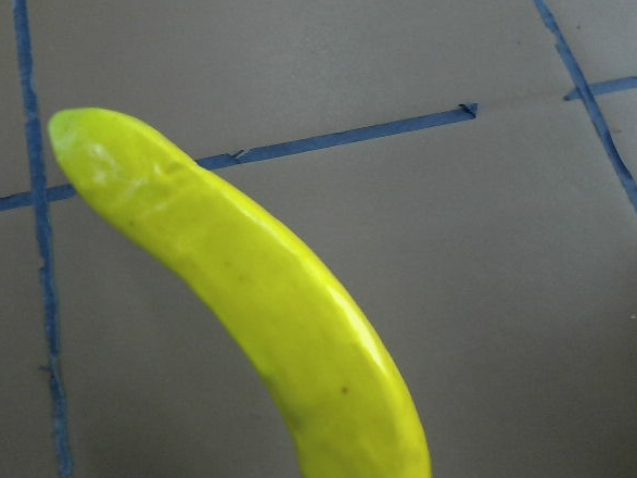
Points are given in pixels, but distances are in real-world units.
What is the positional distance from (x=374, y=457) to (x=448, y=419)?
6.51 inches

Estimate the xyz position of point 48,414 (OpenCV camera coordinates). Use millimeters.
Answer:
(-153, 99, 283)

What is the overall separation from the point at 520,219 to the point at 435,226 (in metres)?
0.06

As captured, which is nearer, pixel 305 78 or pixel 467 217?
pixel 467 217

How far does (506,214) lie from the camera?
1.122ft

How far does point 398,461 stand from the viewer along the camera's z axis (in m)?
0.15

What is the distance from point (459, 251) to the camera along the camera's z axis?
0.33 metres

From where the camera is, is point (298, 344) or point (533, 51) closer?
point (298, 344)

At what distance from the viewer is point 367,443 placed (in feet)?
0.49

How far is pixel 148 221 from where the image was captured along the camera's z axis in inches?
6.76

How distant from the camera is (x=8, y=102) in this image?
34.2 cm

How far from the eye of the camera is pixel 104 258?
313 millimetres

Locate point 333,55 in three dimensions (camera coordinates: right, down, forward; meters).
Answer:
(0.011, -0.136, 0.373)

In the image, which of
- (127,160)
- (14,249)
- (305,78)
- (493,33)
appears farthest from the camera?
(493,33)

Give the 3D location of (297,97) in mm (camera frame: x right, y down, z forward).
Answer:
(-15, -102, 360)

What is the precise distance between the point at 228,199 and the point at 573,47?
34.7 cm

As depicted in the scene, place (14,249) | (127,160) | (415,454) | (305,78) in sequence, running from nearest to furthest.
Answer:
(415,454) → (127,160) → (14,249) → (305,78)

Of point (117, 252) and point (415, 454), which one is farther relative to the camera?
point (117, 252)

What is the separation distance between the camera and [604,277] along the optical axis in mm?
333

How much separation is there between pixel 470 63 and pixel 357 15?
3.69 inches

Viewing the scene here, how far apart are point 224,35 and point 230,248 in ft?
0.85

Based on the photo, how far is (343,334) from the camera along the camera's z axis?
158 millimetres

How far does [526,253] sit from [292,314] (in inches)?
8.99
